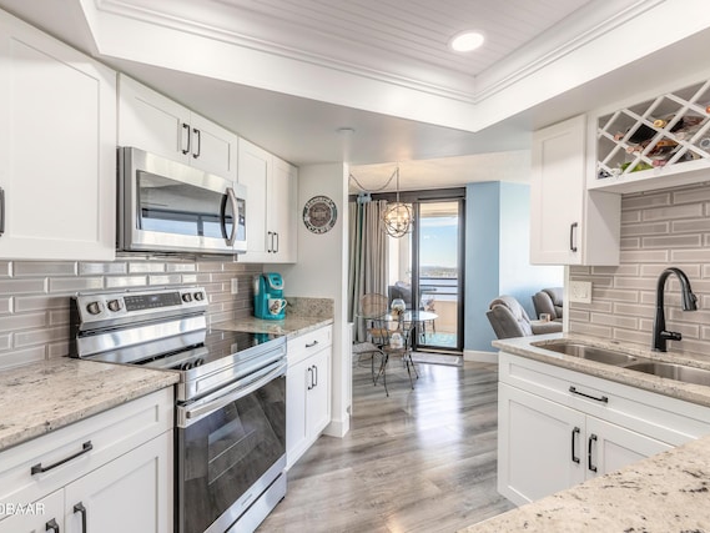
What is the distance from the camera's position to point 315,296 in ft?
10.0

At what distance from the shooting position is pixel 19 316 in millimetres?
1448

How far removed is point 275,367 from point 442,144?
1750 millimetres

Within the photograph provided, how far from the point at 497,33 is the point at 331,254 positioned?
1790 millimetres

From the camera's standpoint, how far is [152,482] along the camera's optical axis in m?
1.36

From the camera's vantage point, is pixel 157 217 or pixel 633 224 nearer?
pixel 157 217

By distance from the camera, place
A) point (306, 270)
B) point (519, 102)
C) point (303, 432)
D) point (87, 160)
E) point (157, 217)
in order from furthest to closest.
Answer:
point (306, 270) → point (303, 432) → point (519, 102) → point (157, 217) → point (87, 160)

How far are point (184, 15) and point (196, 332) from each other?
5.03 ft

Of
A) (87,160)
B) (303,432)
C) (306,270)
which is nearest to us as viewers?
(87,160)

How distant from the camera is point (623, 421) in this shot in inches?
60.8

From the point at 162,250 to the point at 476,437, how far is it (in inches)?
103

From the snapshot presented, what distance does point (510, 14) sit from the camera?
5.42ft

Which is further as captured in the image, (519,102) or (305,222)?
(305,222)

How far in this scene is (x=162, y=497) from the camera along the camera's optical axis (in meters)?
1.40

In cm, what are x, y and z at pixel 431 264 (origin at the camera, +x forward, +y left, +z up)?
(577, -113, 4)

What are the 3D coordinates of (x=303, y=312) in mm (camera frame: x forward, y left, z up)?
(3071, 414, -370)

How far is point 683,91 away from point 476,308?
3810mm

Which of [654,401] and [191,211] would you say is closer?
[654,401]

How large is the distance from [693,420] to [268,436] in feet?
5.93

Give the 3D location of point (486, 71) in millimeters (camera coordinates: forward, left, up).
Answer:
(2135, -717, 1070)

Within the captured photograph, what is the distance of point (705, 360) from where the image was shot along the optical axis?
1.72 meters

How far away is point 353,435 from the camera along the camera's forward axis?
3.01m

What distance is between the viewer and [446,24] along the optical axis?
1.70 meters
